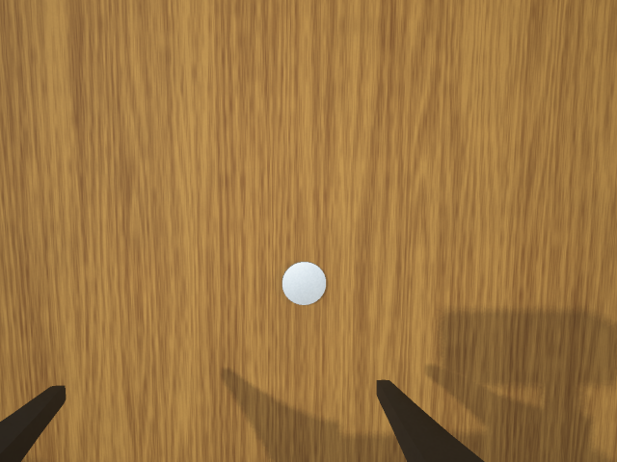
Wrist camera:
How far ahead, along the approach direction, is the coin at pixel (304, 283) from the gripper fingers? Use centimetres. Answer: 6.9
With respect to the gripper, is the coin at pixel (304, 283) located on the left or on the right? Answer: right
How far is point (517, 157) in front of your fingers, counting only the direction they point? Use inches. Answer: 2.9
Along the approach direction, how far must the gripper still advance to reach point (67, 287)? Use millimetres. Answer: 70
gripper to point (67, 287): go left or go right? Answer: left
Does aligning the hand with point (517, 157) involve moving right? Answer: yes
